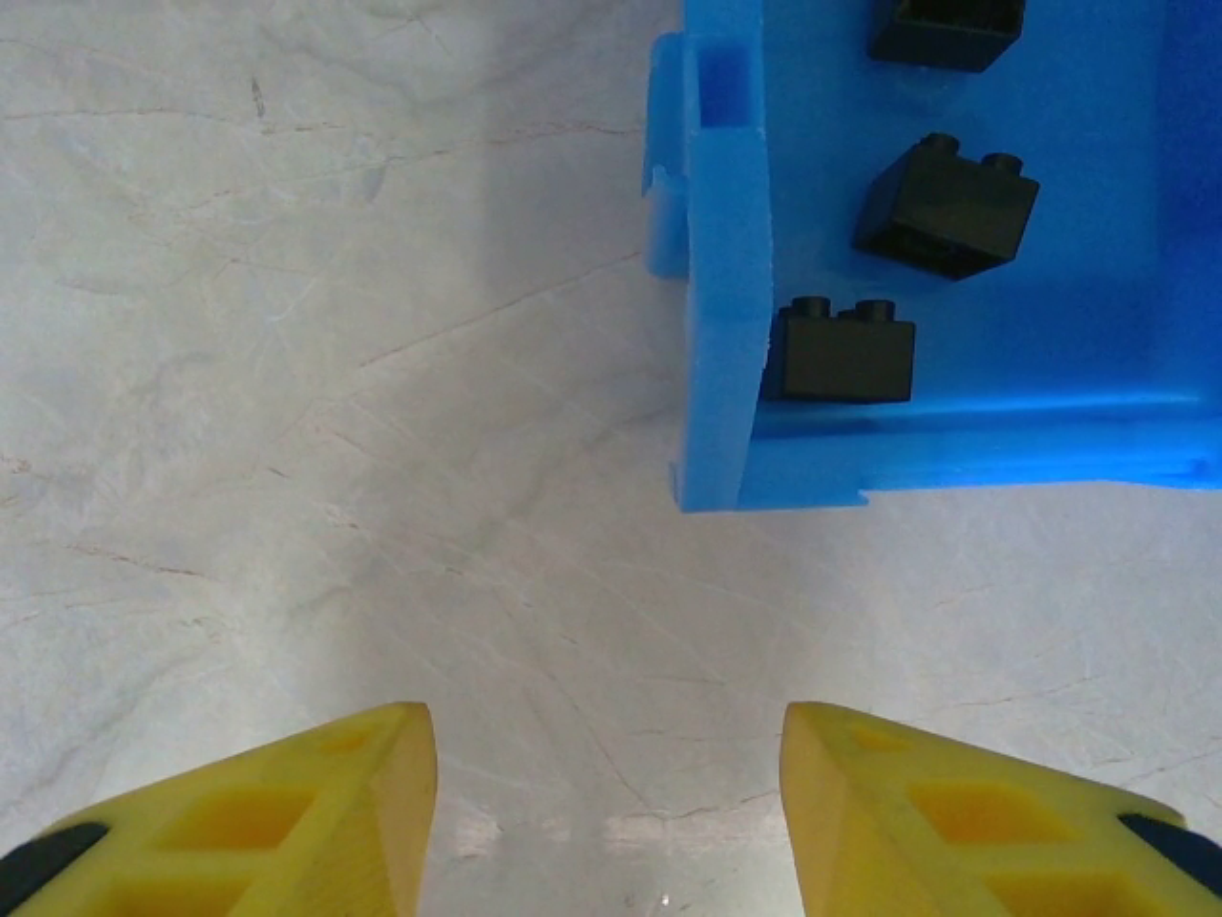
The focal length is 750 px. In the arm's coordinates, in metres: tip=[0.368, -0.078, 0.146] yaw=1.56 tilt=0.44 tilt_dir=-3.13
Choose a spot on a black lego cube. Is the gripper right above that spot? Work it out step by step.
Black lego cube: pixel (948, 214)
Where the gripper would land: (606, 576)
Error right in the picture ≈ 0.082 m
Error up in the picture ≈ 0.093 m
Picture right, in the arm's axes = (cos(yaw), sin(yaw)) = (cos(1.56), sin(1.56)) = (0.011, 1.000)
Picture up, in the arm's axes = (-sin(yaw), cos(yaw)) = (-1.000, 0.011)
Move = error right × picture right + error up × picture up = 0.082 × (0.011, 1.000) + 0.093 × (-1.000, 0.011) = (-0.092, 0.083) m
Goal = tip + move = (0.368, -0.078) + (-0.092, 0.083) = (0.276, 0.005) m
Distance to move = √((-0.092)² + 0.083²) = 0.124 m
Lined up (within 0.02 m)? 0.124 ≥ 0.02, so no
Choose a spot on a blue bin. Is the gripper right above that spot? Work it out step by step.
Blue bin: pixel (1072, 362)
Where the gripper would land: (606, 576)
Error right in the picture ≈ 0.131 m
Error up in the picture ≈ 0.061 m
Picture right, in the arm's axes = (cos(yaw), sin(yaw)) = (cos(1.56), sin(1.56)) = (0.011, 1.000)
Picture up, in the arm's axes = (-sin(yaw), cos(yaw)) = (-1.000, 0.011)
Move = error right × picture right + error up × picture up = 0.131 × (0.011, 1.000) + 0.061 × (-1.000, 0.011) = (-0.060, 0.132) m
Goal = tip + move = (0.368, -0.078) + (-0.060, 0.132) = (0.308, 0.054) m
Distance to move = √((-0.060)² + 0.132²) = 0.145 m
Lined up (within 0.02 m)? 0.145 ≥ 0.02, so no
